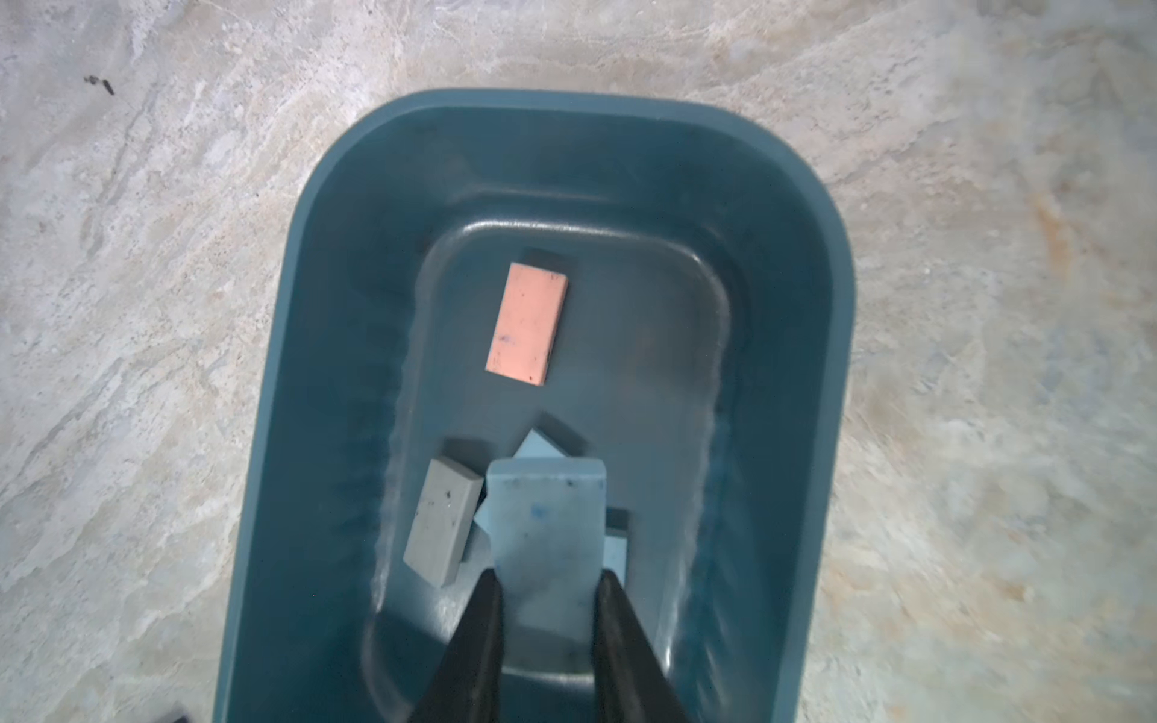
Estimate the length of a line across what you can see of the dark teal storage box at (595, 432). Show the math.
True size: about 16.6 cm
Endpoints: (262, 385), (831, 466)
Size in the image = sqrt((831 - 262)^2 + (466 - 385)^2) = 575 px
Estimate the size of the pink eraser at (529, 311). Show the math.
True size: about 4.4 cm
Endpoints: (514, 378), (540, 269)
Size in the image = sqrt((540 - 514)^2 + (378 - 269)^2) = 112 px
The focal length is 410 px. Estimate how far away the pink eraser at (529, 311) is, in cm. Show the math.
Depth = focal length * true size / size in the image = 410 * 4.4 / 112 = 16.1 cm
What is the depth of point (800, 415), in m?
0.108
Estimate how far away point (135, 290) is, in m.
0.221
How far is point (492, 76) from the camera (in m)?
0.190
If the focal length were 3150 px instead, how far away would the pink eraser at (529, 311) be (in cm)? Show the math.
Depth = focal length * true size / size in the image = 3150 * 4.4 / 112 = 123.8 cm
